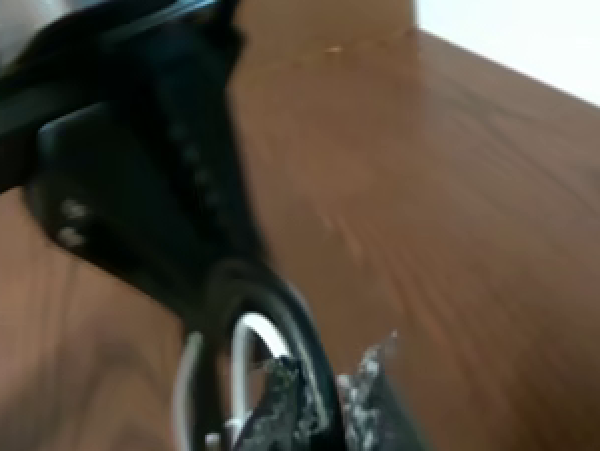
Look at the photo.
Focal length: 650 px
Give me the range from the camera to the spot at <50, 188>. about 16.8 cm
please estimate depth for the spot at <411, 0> about 101.5 cm
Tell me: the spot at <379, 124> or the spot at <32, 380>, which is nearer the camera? the spot at <32, 380>
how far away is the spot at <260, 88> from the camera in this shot about 94.1 cm
